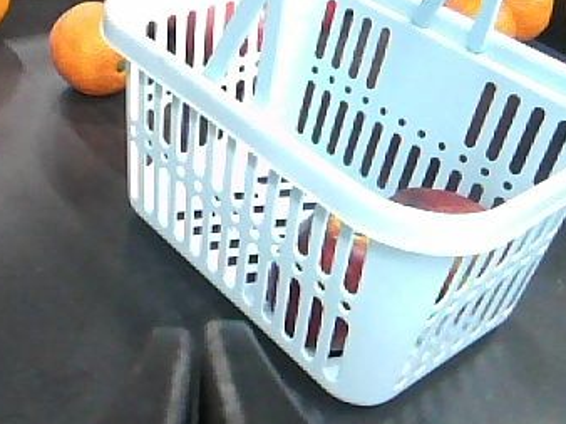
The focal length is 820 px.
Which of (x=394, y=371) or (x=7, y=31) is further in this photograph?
(x=7, y=31)

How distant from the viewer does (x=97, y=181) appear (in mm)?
588

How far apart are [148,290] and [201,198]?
72mm

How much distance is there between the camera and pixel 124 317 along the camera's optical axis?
49.2cm

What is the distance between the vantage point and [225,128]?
0.41m

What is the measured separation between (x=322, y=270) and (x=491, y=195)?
0.510 ft

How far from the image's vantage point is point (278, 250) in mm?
444

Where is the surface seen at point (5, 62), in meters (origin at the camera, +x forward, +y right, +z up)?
(0.700, -0.239, 0.128)

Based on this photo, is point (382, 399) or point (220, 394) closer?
point (220, 394)

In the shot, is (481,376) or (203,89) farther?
(481,376)

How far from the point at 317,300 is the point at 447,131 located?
163 mm

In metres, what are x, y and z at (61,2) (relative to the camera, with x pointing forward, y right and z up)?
(0.803, -0.218, 0.206)

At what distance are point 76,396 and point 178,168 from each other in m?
0.14

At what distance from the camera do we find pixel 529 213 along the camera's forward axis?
0.39 meters

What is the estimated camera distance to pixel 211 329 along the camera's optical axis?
11.6 centimetres

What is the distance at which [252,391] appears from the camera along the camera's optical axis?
9.8 cm

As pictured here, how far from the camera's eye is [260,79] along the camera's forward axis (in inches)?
15.87

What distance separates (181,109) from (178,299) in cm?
12.4

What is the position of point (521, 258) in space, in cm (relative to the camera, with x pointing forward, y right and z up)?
(47.3, 12.8, -2.5)

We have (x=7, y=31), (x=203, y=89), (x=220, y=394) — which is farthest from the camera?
(x=7, y=31)

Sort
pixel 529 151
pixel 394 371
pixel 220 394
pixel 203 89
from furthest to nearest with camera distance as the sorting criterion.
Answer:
pixel 529 151 > pixel 394 371 > pixel 203 89 > pixel 220 394

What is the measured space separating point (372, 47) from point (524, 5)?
1.051 feet

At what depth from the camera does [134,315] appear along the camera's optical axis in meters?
0.49
